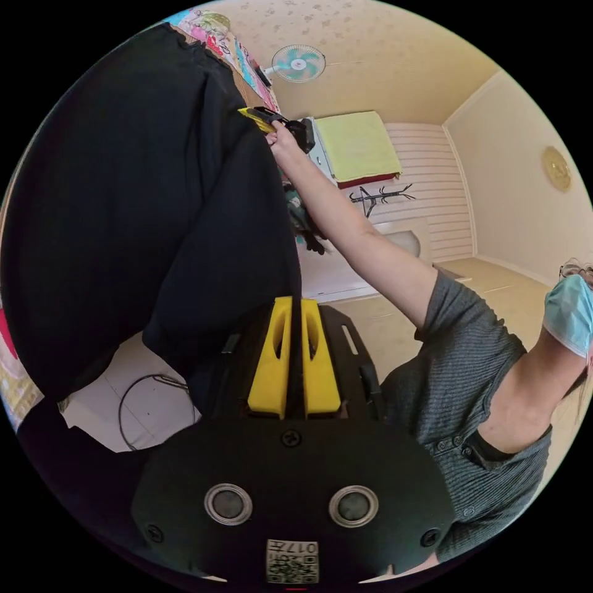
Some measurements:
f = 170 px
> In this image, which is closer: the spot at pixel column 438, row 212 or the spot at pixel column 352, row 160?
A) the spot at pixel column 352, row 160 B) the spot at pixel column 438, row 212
A
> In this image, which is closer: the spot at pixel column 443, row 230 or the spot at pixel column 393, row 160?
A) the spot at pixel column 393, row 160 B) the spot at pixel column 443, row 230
A
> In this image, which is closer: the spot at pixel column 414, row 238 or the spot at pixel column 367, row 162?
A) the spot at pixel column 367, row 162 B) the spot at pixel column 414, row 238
A
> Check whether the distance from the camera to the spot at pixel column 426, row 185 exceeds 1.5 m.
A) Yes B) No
A
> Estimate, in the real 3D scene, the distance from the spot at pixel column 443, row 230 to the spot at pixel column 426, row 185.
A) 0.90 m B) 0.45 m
A
